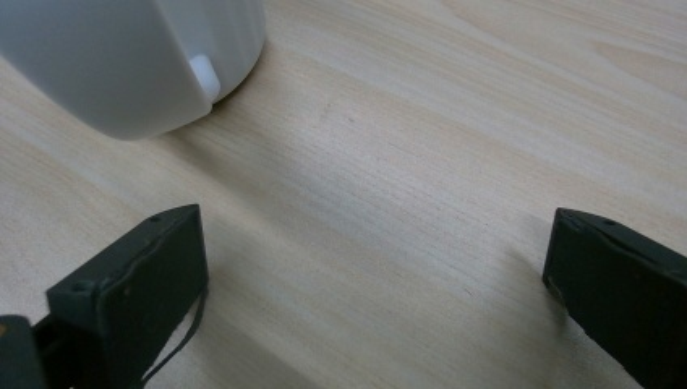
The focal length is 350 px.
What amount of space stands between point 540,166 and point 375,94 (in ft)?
0.199

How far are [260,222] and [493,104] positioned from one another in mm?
91

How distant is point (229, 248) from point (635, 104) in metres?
0.149

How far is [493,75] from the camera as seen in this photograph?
0.436 ft

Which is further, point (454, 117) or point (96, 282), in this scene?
point (454, 117)

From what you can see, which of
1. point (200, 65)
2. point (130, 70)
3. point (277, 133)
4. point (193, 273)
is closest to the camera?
point (130, 70)

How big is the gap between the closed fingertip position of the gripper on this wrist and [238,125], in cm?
5.4

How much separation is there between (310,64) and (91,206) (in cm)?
8.8

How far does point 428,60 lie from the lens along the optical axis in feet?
0.446

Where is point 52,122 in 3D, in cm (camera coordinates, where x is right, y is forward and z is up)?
(-10.0, 12.0, 2.5)

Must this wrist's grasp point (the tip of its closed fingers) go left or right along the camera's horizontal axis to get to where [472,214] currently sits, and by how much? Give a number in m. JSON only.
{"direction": "right", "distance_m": 0.030}

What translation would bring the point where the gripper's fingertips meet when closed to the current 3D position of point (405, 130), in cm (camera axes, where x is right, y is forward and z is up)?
(1.3, 0.8, 2.8)

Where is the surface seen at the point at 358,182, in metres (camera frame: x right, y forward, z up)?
(0.005, 0.111, 0.004)

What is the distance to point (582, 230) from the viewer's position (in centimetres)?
7.3

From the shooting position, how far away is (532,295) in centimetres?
9.6

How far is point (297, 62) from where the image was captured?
5.30 inches

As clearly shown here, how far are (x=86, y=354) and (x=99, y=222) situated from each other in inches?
2.49

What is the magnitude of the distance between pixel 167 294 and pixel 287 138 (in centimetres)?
6.5

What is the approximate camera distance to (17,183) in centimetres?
10.9

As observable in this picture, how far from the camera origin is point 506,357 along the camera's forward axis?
0.089 m

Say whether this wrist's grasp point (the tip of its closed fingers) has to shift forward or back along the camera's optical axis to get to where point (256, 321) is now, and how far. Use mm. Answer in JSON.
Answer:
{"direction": "back", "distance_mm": 21}

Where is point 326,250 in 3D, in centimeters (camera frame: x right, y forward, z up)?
(-0.5, 10.1, -1.6)

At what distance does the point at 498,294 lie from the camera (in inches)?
3.78

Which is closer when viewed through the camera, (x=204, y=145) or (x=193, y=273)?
(x=193, y=273)

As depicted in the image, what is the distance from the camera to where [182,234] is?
0.235ft

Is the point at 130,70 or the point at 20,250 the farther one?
the point at 20,250

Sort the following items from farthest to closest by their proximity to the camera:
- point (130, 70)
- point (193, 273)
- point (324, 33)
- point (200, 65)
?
point (324, 33) → point (200, 65) → point (193, 273) → point (130, 70)
